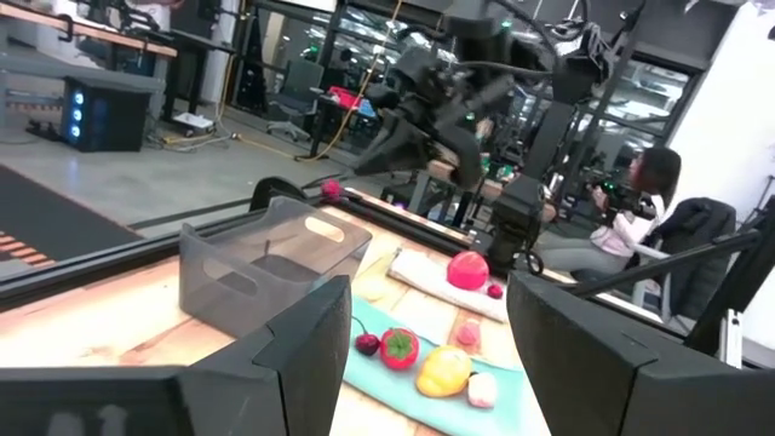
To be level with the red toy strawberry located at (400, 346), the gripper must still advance 21.5 centimetres.
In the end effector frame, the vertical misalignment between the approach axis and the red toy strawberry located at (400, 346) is 18.5 centimetres down.
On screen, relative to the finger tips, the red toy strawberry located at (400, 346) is lower.
